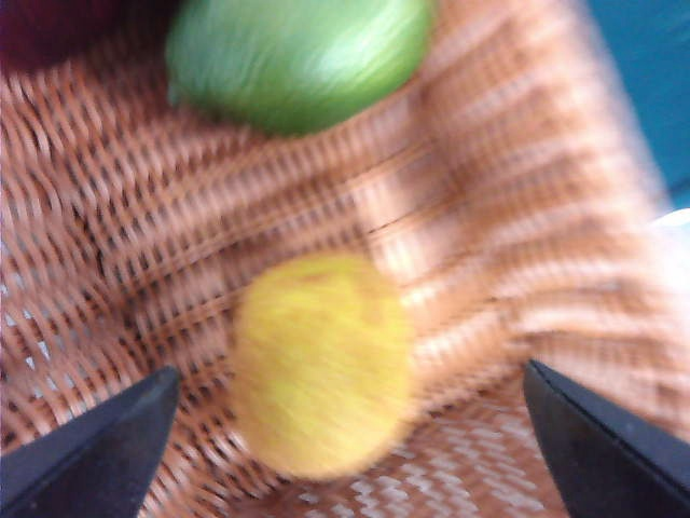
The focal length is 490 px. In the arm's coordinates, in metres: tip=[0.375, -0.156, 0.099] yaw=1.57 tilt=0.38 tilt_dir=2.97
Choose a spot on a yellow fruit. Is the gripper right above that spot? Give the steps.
Yellow fruit: pixel (320, 366)
Going straight down, the gripper lands at: (353, 367)
Error right in the picture: about -0.009 m
Error up in the picture: about 0.000 m
Picture right, in the arm's axes = (cos(yaw), sin(yaw)) = (cos(1.57), sin(1.57)) = (0.001, 1.000)
Picture up, in the arm's axes = (-sin(yaw), cos(yaw)) = (-1.000, 0.001)
Move = error right * picture right + error up * picture up = -0.009 * (0.001, 1.000) + 0.000 * (-1.000, 0.001) = (0.000, -0.009) m
Goal = tip + move = (0.375, -0.156) + (0.000, -0.009) = (0.375, -0.165) m
Distance to move = sqrt(0.000^2 + (-0.009)^2) = 0.009 m
Lined up (within 0.02 m)? 0.009 < 0.02, so yes
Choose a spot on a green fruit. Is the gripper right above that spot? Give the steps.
Green fruit: pixel (291, 60)
Going straight down, the gripper lands at: (353, 367)
Error right in the picture: about -0.017 m
Error up in the picture: about 0.085 m
Picture right, in the arm's axes = (cos(yaw), sin(yaw)) = (cos(1.57), sin(1.57)) = (0.001, 1.000)
Picture up, in the arm's axes = (-sin(yaw), cos(yaw)) = (-1.000, 0.001)
Move = error right * picture right + error up * picture up = -0.017 * (0.001, 1.000) + 0.085 * (-1.000, 0.001) = (-0.085, -0.017) m
Goal = tip + move = (0.375, -0.156) + (-0.085, -0.017) = (0.290, -0.173) m
Distance to move = sqrt((-0.085)^2 + (-0.017)^2) = 0.087 m
Lined up (within 0.02 m)? 0.087 >= 0.02, so no
